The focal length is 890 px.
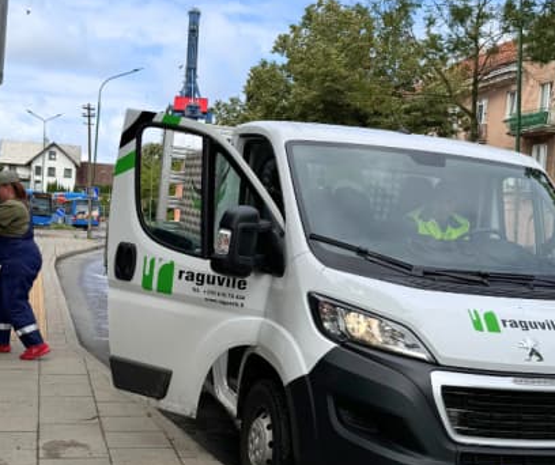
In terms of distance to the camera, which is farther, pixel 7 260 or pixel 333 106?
pixel 333 106

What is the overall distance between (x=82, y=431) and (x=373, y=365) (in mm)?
2510

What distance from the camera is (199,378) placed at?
516 cm

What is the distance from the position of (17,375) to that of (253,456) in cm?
328

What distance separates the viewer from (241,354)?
16.6 feet

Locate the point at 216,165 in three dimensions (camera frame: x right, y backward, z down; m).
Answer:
(-0.37, -5.36, -0.41)

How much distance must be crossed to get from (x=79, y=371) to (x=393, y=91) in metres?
28.4

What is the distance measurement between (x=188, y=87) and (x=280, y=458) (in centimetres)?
5006

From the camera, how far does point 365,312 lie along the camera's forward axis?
13.2 ft

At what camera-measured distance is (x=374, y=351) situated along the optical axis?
395cm

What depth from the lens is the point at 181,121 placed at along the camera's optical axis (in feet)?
18.1

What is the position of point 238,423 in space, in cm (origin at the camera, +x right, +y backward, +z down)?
(-22, -502, 108)

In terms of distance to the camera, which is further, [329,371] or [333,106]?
[333,106]

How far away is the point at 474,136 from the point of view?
2914 cm

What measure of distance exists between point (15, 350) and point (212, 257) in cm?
431

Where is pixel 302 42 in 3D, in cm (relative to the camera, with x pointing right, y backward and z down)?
(117, -4154, -886)

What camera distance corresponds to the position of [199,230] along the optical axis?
214 inches

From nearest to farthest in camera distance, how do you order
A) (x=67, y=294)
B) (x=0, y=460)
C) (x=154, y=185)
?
(x=0, y=460) < (x=154, y=185) < (x=67, y=294)

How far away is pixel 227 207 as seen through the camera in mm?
5258

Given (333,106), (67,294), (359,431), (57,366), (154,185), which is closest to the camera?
(359,431)

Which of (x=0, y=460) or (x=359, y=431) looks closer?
(x=359, y=431)

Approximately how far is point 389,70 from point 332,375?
32.4 metres

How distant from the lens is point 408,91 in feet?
117
